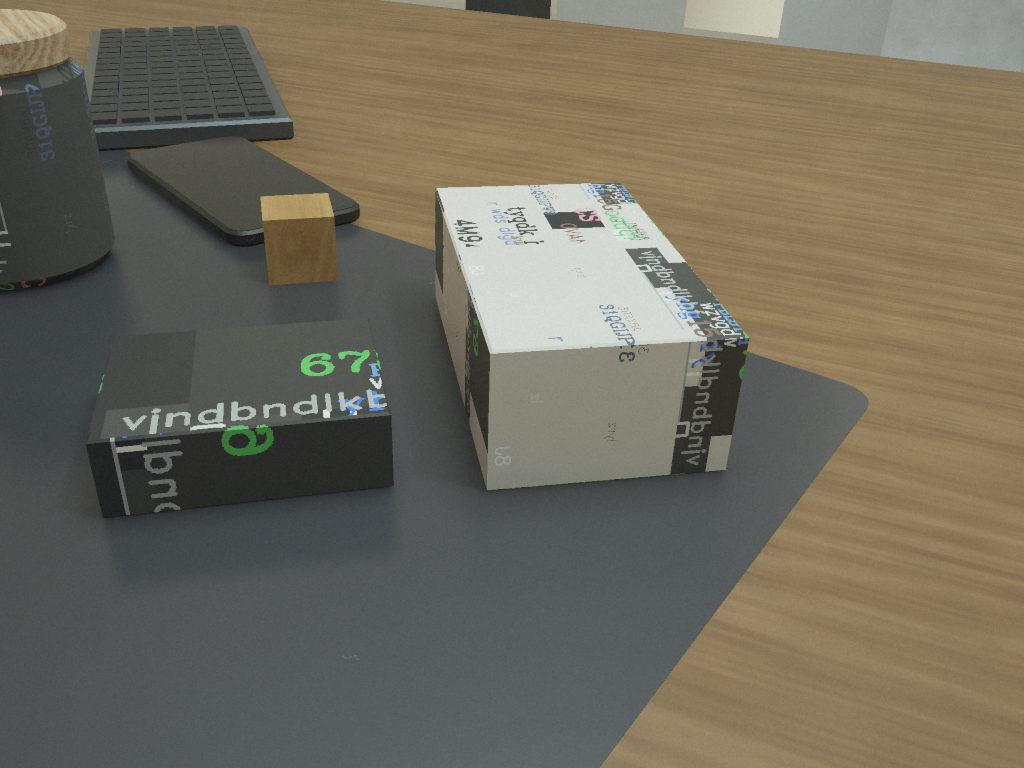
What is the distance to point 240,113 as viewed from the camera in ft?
2.00

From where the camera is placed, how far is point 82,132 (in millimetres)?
412

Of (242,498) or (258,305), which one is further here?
(258,305)

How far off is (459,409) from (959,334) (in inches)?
8.76

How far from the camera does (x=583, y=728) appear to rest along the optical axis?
8.98 inches

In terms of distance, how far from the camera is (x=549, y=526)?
0.29 metres

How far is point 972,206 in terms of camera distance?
553mm

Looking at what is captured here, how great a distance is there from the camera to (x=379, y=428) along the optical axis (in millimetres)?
294

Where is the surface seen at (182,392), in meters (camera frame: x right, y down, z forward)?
(-0.102, 0.003, 0.298)

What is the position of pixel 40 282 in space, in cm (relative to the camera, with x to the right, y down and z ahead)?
(-20.5, -4.4, 41.9)

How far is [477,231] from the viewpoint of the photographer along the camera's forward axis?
1.177ft

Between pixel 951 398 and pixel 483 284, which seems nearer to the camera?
pixel 483 284

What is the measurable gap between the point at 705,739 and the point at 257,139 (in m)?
0.50

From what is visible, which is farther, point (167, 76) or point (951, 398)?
point (167, 76)

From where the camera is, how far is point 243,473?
0.29 meters

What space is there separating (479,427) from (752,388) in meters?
0.12

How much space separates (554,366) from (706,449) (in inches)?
2.49
